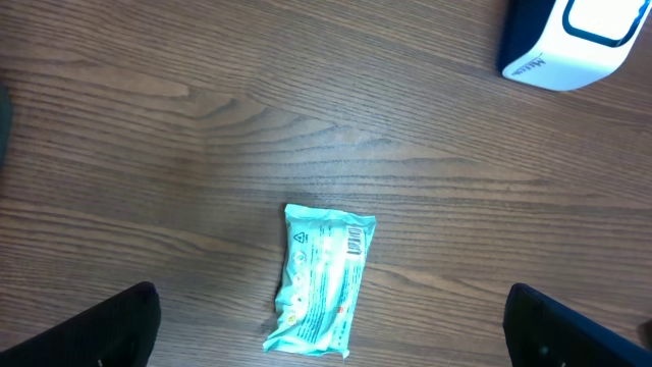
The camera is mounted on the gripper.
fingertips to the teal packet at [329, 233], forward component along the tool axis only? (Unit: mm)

168 mm in the pointing direction.

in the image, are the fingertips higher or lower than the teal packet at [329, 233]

The fingertips are lower in the image.

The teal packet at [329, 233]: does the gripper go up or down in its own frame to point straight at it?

The gripper should go down.

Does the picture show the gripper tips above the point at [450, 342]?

Yes.

